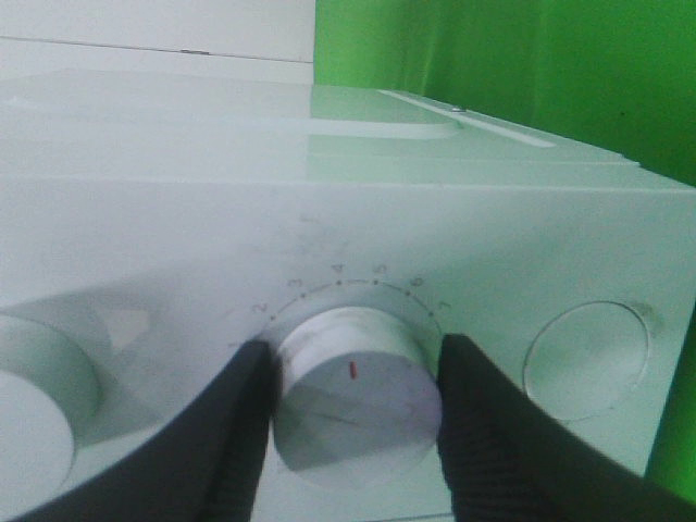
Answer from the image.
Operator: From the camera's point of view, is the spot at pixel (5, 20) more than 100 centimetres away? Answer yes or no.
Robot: No
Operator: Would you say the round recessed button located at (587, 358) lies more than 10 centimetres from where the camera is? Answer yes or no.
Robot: Yes
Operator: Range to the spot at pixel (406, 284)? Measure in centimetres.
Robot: 12.0 centimetres
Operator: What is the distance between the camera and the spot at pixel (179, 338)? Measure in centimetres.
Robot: 11.8 centimetres
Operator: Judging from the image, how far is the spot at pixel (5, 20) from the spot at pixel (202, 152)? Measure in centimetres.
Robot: 74.5 centimetres
